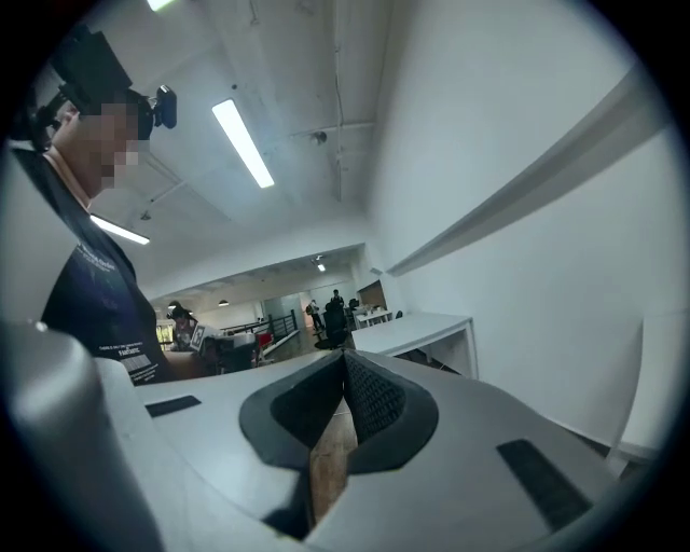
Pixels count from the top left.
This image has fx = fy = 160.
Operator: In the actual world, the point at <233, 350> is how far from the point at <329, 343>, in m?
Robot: About 3.320 meters.
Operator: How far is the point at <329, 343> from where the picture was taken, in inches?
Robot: About 130.7 inches.
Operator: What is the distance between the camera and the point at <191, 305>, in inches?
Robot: About 213.9 inches.
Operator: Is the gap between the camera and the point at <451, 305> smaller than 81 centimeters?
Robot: No.
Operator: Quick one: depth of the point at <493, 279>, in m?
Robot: About 0.935 meters.
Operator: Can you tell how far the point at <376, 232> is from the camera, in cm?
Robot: About 300.7 centimeters.
